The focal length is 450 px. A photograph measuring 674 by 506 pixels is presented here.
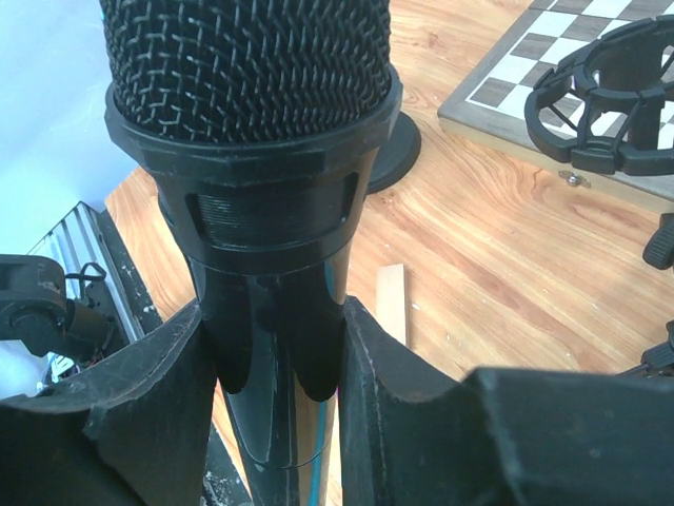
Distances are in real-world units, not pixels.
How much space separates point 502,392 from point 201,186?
2.18 inches

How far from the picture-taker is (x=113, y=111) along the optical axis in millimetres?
73

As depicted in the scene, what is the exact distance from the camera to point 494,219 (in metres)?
0.404

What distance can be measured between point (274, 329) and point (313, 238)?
0.027m

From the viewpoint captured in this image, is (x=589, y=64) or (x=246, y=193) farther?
(x=589, y=64)

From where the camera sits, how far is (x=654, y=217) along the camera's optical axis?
35.3cm

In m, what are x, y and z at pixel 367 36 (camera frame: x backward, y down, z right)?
(-0.071, -0.034, 0.004)

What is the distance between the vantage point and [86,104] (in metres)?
0.646

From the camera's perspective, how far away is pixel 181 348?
0.318 ft

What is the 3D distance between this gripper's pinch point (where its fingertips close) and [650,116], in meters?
0.166

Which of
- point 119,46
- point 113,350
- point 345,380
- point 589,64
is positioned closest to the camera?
point 119,46

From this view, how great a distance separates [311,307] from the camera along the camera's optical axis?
3.98 inches

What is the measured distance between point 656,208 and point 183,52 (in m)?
0.381

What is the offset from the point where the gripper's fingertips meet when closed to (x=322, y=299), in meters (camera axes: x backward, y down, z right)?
(0.046, -0.007, 0.018)

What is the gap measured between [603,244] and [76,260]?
0.663m

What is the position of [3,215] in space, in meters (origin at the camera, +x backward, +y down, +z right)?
(-0.667, -0.060, -0.533)

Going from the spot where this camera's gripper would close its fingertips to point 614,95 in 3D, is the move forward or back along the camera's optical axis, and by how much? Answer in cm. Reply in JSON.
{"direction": "forward", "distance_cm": 4.5}

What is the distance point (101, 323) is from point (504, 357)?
17.16 inches

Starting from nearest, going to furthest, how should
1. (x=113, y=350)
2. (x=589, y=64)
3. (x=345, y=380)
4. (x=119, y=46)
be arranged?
(x=119, y=46), (x=345, y=380), (x=589, y=64), (x=113, y=350)

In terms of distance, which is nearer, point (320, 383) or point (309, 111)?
point (309, 111)

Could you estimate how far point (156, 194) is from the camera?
25.36 inches

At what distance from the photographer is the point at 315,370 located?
0.381 ft

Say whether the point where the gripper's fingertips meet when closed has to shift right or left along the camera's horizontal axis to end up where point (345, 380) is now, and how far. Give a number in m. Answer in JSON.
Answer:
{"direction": "right", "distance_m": 0.023}

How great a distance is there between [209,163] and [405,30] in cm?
58.9

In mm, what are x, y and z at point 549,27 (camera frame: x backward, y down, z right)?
(-449, -215, 201)

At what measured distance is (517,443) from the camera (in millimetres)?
32

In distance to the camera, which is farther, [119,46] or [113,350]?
[113,350]
